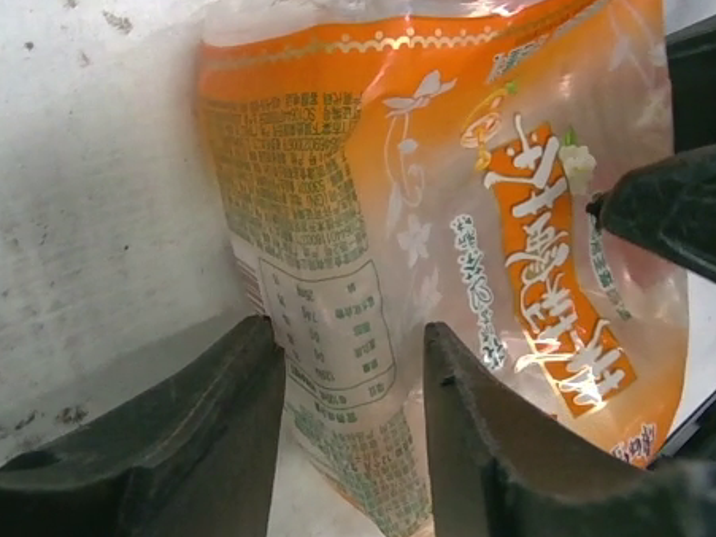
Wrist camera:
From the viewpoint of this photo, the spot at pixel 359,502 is 15 centimeters away.
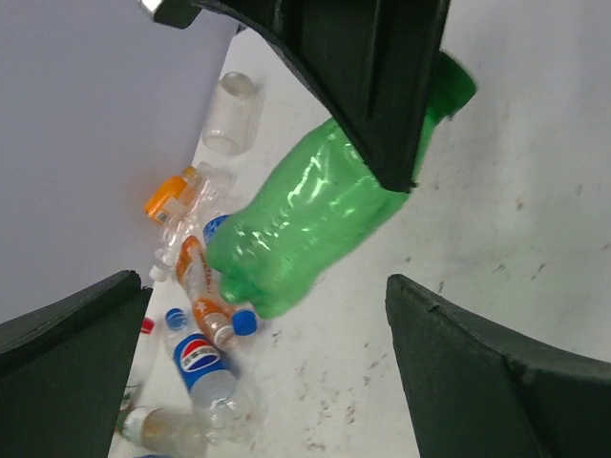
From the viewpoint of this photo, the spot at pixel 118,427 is 59 centimeters away.
